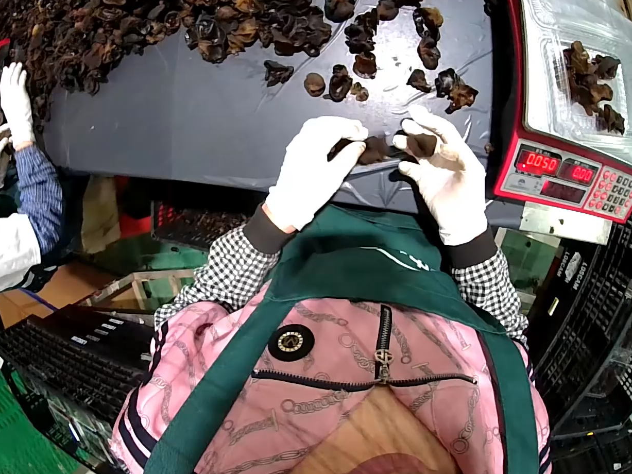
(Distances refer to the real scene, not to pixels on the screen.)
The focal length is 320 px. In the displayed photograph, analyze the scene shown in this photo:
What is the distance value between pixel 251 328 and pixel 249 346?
1.9 centimetres

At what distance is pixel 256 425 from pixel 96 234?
2.887ft

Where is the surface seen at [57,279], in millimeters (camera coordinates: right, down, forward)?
(-1772, 356, 1653)

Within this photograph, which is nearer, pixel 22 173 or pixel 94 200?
pixel 22 173

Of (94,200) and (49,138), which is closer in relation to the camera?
(49,138)

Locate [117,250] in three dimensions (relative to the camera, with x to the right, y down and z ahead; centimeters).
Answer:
(-104.5, 9.1, 144.6)

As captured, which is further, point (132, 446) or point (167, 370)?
point (167, 370)

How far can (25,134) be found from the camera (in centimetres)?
42.5

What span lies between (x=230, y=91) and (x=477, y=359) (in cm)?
44.3

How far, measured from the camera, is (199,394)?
19.1 cm

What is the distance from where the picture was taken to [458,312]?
252mm

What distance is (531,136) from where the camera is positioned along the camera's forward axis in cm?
29.6

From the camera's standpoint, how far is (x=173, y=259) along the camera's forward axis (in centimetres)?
142.4

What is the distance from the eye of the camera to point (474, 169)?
0.312 meters

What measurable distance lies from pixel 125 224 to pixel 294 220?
90.4 centimetres

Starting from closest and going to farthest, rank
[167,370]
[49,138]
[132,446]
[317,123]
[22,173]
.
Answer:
[132,446] < [167,370] < [317,123] < [22,173] < [49,138]

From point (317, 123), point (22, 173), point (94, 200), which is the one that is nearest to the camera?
point (317, 123)

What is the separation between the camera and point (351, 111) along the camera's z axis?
398 mm

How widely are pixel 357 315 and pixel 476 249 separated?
0.671ft

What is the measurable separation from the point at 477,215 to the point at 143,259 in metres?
1.561

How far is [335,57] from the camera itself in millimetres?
374

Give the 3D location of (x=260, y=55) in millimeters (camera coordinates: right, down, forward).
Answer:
(-71, -254, 388)

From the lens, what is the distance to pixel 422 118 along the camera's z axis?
1.145 ft
